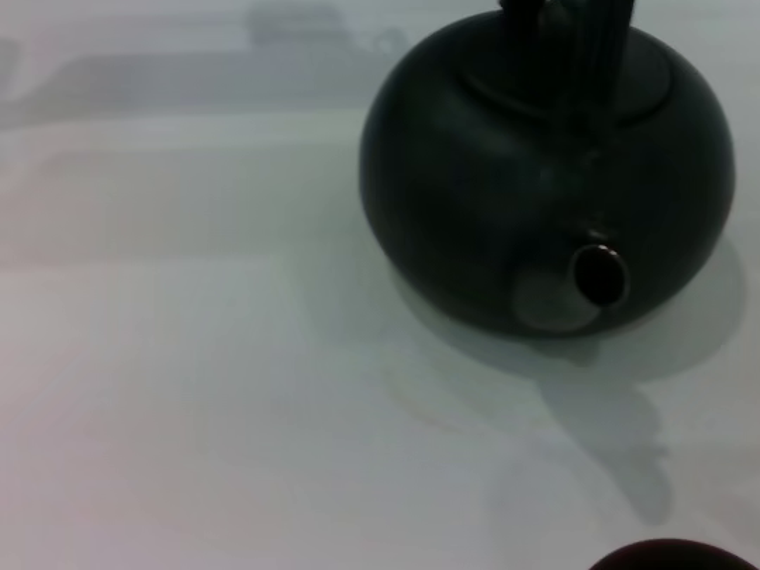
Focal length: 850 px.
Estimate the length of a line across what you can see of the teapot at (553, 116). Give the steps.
Physical size ≈ 12.0 cm
Opposite edges: (361, 182), (694, 69)
Size in pixels = sqrt((694 - 361)^2 + (182 - 69)^2) = 352 px
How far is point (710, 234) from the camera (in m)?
0.280
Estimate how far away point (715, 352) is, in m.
0.312
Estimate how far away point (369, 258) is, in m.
0.336
